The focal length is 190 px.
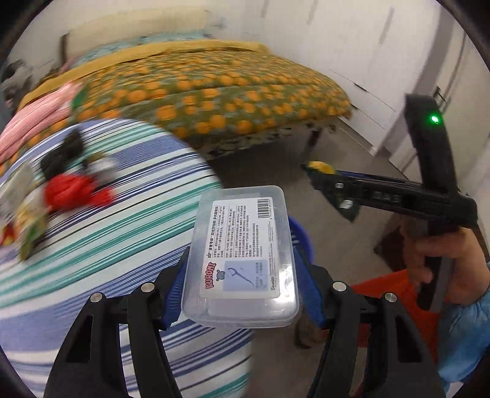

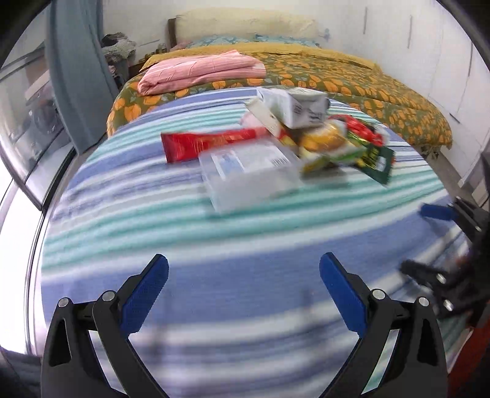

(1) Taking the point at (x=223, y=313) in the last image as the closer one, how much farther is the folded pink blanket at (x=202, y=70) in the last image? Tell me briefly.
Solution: Around 268 mm deeper.
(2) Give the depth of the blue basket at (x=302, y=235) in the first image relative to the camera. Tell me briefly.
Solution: Around 477 mm.
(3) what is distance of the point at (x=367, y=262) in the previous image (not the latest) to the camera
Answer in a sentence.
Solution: The point at (x=367, y=262) in the previous image (not the latest) sits about 751 mm away.
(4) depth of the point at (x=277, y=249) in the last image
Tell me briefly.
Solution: 150 mm or so.
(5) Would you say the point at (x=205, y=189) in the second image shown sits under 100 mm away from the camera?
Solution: no
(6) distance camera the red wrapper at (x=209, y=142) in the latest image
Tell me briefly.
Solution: Close to 197 mm.
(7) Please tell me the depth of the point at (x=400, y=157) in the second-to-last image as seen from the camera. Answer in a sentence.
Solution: The point at (x=400, y=157) in the second-to-last image sits about 1350 mm away.
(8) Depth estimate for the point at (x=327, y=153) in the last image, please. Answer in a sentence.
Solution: It's roughly 178 mm from the lens.
